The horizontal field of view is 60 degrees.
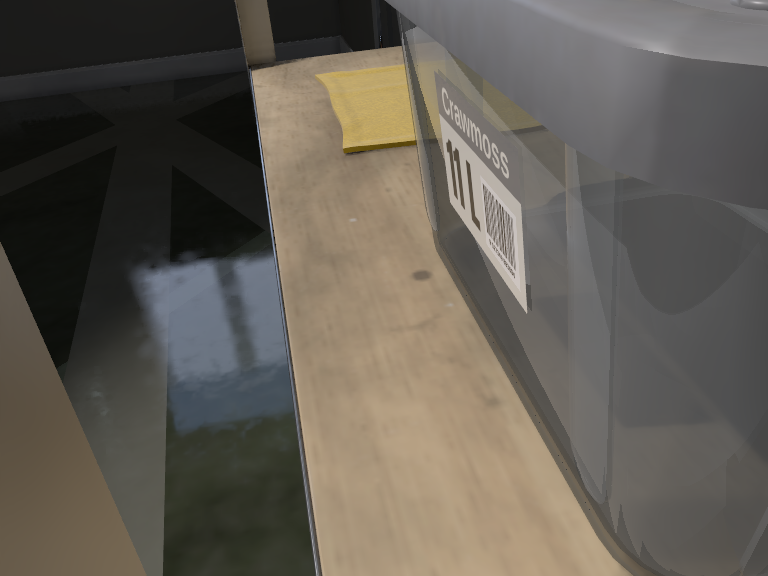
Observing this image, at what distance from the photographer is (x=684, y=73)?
102mm

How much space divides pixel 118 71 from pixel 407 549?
3.160 metres

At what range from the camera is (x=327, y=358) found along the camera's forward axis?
0.331m

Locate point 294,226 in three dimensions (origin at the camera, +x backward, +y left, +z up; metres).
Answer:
(-0.455, 0.061, 0.042)

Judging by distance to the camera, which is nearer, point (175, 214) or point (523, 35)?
point (523, 35)

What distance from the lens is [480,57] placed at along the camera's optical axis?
0.572 ft

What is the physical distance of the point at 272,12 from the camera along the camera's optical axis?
298.1 cm

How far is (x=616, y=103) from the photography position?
0.115 metres

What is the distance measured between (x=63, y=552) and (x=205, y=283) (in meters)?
1.524

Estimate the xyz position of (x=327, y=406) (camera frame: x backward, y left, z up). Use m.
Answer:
(-0.302, 0.026, -0.054)

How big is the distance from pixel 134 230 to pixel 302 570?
1163 millimetres

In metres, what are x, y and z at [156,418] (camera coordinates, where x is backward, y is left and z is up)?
(-1.136, 0.388, -0.222)

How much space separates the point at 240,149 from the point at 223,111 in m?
0.452

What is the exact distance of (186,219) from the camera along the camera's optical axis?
1.787 meters

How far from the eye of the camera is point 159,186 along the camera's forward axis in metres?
1.992

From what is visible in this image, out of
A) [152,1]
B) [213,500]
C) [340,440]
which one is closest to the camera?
[340,440]

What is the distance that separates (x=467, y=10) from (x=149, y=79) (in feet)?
10.345

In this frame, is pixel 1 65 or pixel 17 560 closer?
pixel 17 560

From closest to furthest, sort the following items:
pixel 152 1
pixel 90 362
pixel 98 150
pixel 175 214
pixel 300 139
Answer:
1. pixel 300 139
2. pixel 90 362
3. pixel 175 214
4. pixel 98 150
5. pixel 152 1

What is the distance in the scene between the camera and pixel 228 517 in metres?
0.951

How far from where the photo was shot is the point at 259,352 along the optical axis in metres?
1.271

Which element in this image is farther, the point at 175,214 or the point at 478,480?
the point at 175,214

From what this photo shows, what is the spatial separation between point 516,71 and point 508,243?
100 mm
